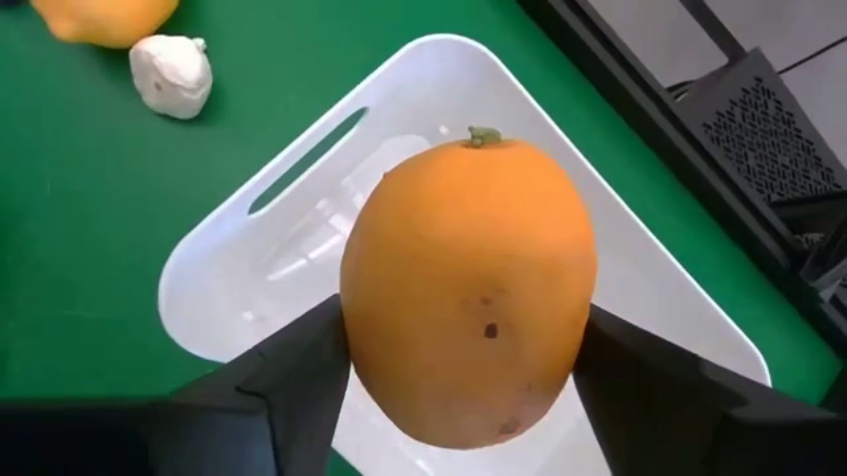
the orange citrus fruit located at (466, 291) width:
5 cm.
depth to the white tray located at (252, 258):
20 cm.
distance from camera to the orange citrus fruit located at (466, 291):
8 cm.
